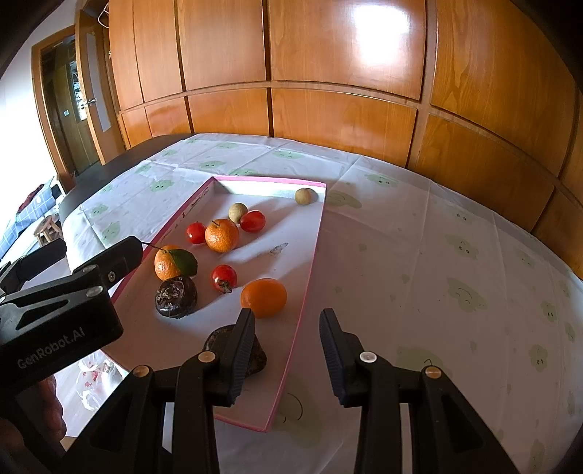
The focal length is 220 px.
Operator: Looking at this photo directly, which side of the picture is the wrinkled dark fruit @ x=177, y=295 on, left or right?
(a) right
(b) left
Robot: (b) left
Operator: For the slowest grab of the green leaf, should the gripper parked at the left or right edge of the picture be used?
(a) left
(b) right
Robot: (b) right
